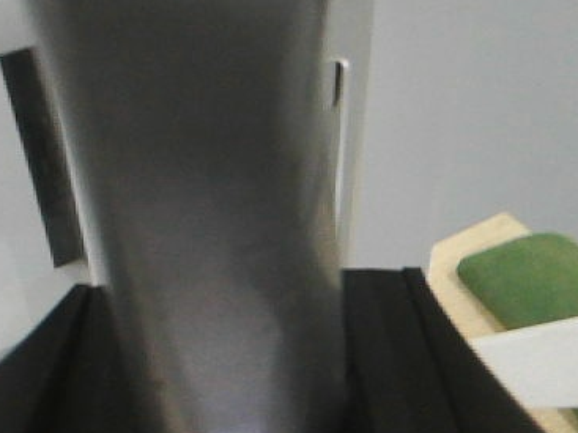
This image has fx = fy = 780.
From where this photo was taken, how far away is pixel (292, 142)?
0.072 metres.
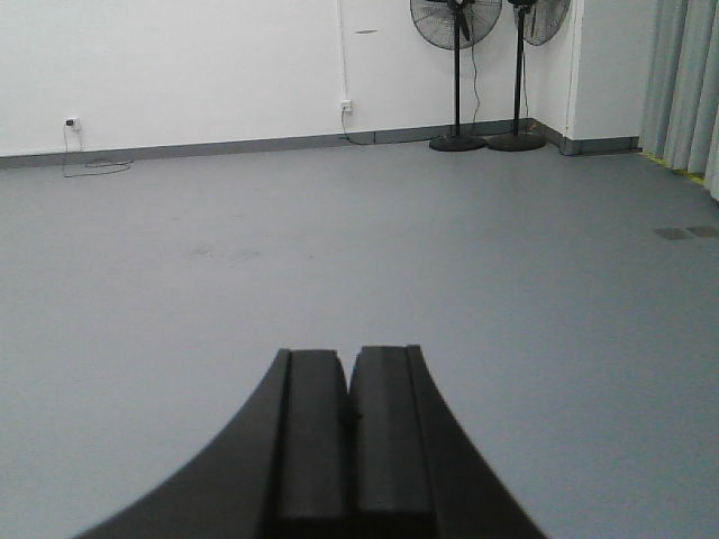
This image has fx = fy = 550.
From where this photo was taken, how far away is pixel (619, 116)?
3.408 metres.
